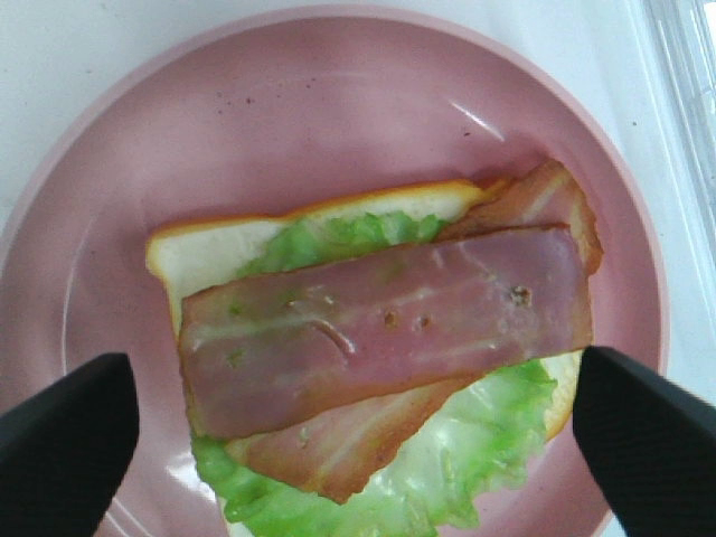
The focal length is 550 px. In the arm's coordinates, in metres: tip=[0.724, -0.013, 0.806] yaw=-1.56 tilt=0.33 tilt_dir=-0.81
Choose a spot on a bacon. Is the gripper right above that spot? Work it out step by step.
Bacon: at (280, 349)
Going straight down, the gripper lands at: (320, 336)
Gap right in the image ≈ -0.011 m
Gap up in the image ≈ -0.004 m
Image right, in the arm's axes = (cos(yaw), sin(yaw)) = (cos(-1.56), sin(-1.56)) = (0.011, -1.000)
Image up, in the arm's axes = (-sin(yaw), cos(yaw)) = (1.000, 0.011)
Move = gap right × image right + gap up × image up = -0.011 × (0.011, -1.000) + (-0.004) × (1.000, 0.011) = (-0.004, 0.011) m
Goal = tip + move = (0.724, -0.013) + (-0.004, 0.011) = (0.720, -0.002) m
Length of the move = √((-0.004)² + 0.011²) = 0.012 m
Lined up (within 0.02 m)? 0.012 < 0.02, so yes
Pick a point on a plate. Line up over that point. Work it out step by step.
Plate: at (282, 111)
Going straight down, the gripper lands at: (320, 336)
Gap right in the image ≈ -0.006 m
Gap up in the image ≈ 0.064 m
Image right, in the arm's axes = (cos(yaw), sin(yaw)) = (cos(-1.56), sin(-1.56)) = (0.011, -1.000)
Image up, in the arm's axes = (-sin(yaw), cos(yaw)) = (1.000, 0.011)
Move = gap right × image right + gap up × image up = -0.006 × (0.011, -1.000) + 0.064 × (1.000, 0.011) = (0.064, 0.007) m
Goal = tip + move = (0.724, -0.013) + (0.064, 0.007) = (0.788, -0.006) m
Length of the move = √(0.064² + 0.007²) = 0.064 m
Lined up to begin with (within 0.02 m)? 0.064 ≥ 0.02, so no
